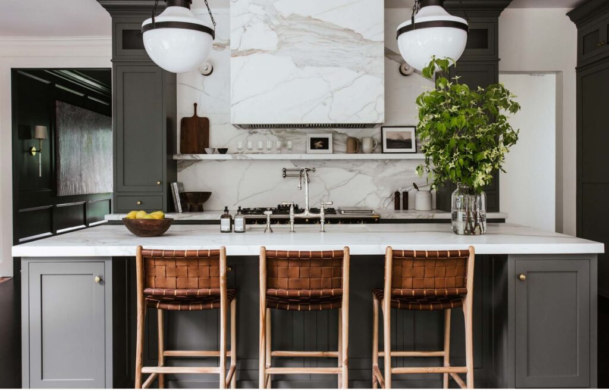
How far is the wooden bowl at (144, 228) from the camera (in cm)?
229.9
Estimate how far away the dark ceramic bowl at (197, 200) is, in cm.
444.5
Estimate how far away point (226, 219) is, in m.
2.54
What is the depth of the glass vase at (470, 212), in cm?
241.8
